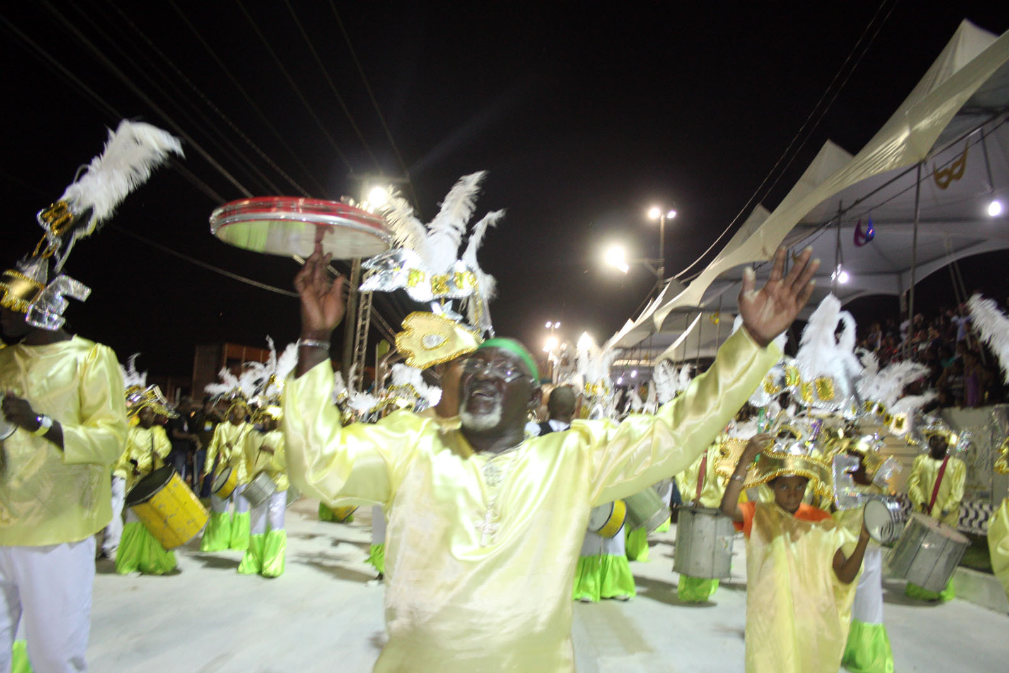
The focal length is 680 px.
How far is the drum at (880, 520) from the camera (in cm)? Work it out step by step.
Opposite edges: (883, 496), (883, 545)
True size ≈ 27.0 cm
Size in the image = 545 - 496 = 49 px
Distance from the camera = focal length × true size / size in the image = 680 × 27.0 / 49 = 374.7 cm
